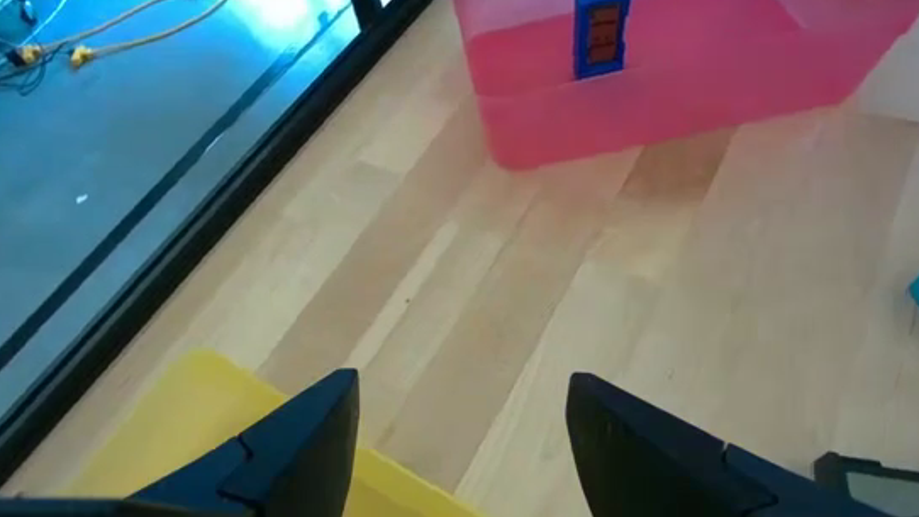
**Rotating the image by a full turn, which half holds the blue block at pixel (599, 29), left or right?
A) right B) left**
A

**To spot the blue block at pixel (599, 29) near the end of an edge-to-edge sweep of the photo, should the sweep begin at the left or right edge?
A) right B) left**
B

